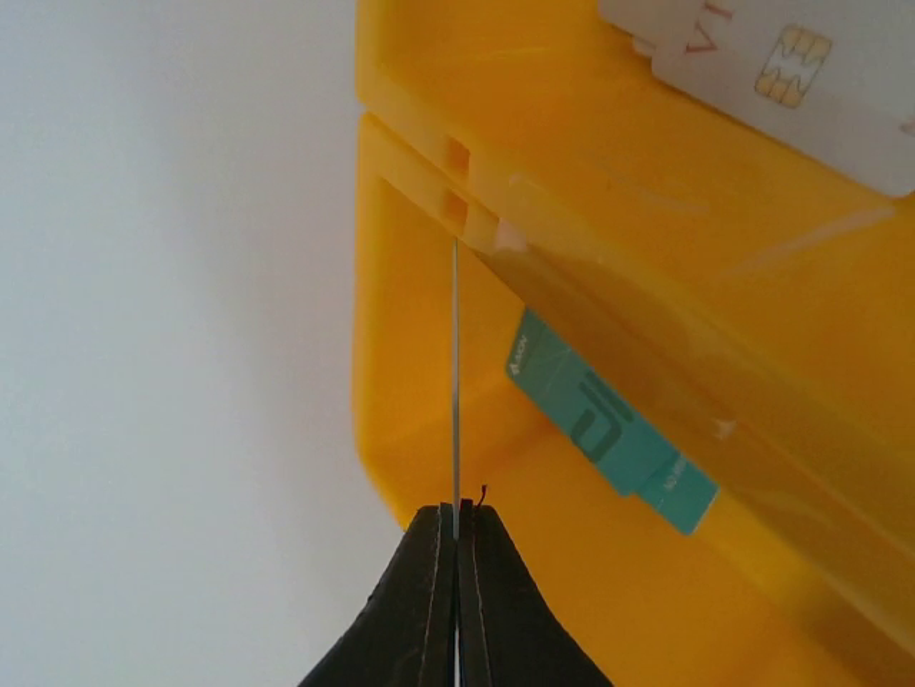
<question>Where does the thin card at (815, 72) sit laterally compared with the fingertips (millimeters)?</question>
<answer>right 63 millimetres</answer>
<question>What up/down adjustment of the end effector, in its own frame, centers it on the thin card at (815, 72) (millimeters)?</question>
<answer>up 72 millimetres</answer>
<question>Tell me the distance from the viewpoint to the thin card at (815, 72). Use millimeters.</question>
<answer>98 millimetres</answer>
